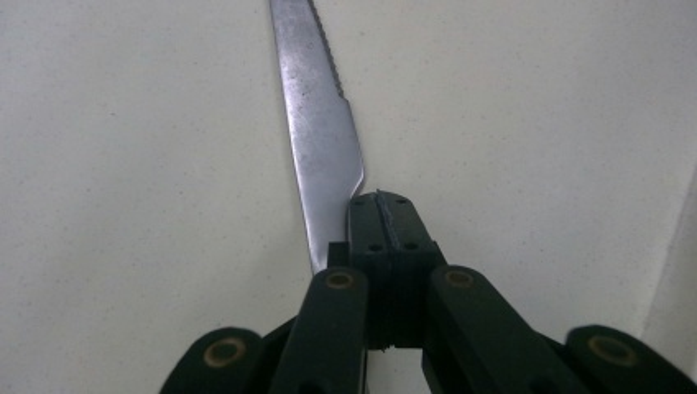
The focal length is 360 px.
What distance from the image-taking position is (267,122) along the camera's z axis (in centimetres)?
11.1

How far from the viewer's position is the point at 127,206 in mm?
108

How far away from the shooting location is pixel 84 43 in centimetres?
11.4

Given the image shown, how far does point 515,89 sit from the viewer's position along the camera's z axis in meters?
0.123

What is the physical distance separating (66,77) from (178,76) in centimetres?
3.4

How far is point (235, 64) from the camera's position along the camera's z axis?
117 mm

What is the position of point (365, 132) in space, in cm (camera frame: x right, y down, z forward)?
(0.5, -2.0, 11.0)

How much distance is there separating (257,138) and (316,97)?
0.076 ft

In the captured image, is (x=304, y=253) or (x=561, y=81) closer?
(x=304, y=253)

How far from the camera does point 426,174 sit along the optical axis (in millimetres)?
117

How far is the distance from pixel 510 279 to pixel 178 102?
0.396 ft

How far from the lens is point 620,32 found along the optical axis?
0.424 feet

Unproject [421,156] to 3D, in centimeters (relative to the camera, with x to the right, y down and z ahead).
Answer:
(2.4, -1.3, 11.8)

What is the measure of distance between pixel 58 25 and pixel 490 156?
0.147 meters

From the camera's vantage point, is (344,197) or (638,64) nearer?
(344,197)

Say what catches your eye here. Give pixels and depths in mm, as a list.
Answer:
- serrated blade [319, 123]: 106 mm

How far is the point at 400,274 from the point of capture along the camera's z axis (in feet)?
0.234
